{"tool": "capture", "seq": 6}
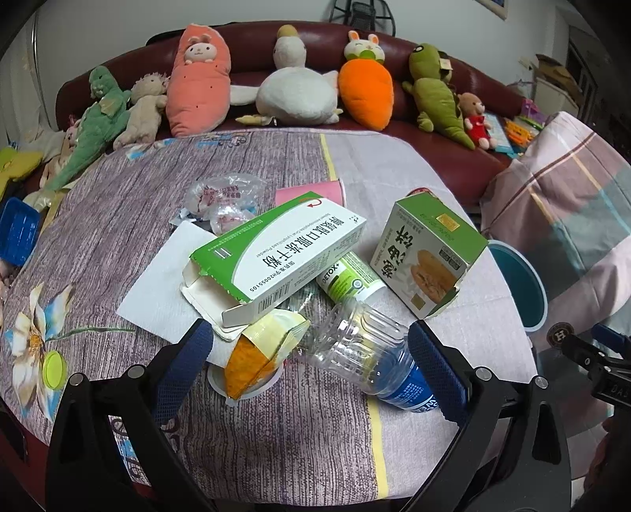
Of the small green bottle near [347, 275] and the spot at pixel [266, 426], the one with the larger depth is the small green bottle near [347, 275].
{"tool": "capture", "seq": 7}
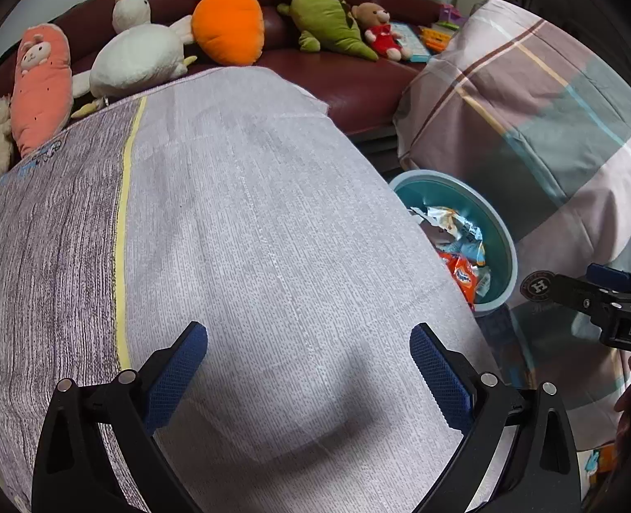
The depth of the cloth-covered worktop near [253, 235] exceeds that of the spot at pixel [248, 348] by 0.04 meters.
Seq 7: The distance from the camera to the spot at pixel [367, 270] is 0.19 meters.
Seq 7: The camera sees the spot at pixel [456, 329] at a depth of 0.17 meters.
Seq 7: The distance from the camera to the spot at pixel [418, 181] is 0.36 meters.
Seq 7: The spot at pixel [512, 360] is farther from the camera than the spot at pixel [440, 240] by 0.09 meters.
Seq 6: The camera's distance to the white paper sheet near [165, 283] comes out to 0.19 meters.
